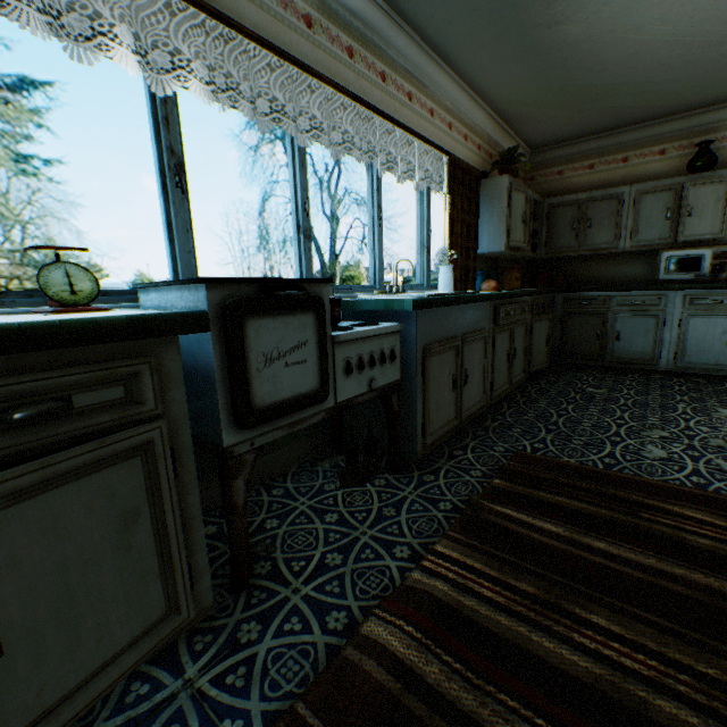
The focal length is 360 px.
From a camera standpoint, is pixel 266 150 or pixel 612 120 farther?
pixel 266 150

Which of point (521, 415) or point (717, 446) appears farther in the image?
point (521, 415)

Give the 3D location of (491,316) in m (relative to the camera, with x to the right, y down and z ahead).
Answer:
(1.16, -0.43, 3.30)

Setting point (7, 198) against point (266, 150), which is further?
point (266, 150)

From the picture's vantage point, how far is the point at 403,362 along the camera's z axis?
2.37 metres

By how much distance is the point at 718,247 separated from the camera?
430 centimetres

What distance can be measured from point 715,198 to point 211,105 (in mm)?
71569

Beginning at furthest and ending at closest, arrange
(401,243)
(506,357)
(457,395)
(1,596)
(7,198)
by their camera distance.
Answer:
(401,243) > (7,198) > (506,357) > (457,395) > (1,596)

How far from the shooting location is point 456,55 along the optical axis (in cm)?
323

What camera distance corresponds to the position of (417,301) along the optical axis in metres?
2.19

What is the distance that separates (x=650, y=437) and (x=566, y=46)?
3382mm

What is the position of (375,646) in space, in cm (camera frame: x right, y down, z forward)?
(4, 91, 117)

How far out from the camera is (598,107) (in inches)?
169

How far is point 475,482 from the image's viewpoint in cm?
224

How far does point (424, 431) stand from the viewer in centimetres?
245

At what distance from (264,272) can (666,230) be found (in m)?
71.5

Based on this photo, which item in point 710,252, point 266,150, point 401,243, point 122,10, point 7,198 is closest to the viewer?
point 122,10

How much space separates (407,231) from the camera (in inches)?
2844

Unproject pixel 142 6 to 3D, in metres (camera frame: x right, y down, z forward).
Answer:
(-0.96, -1.55, 1.57)

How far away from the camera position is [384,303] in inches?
89.4

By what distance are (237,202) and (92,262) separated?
25209 mm

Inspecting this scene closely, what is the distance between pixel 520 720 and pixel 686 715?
1.47 feet

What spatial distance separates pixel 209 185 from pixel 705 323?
71.9 m
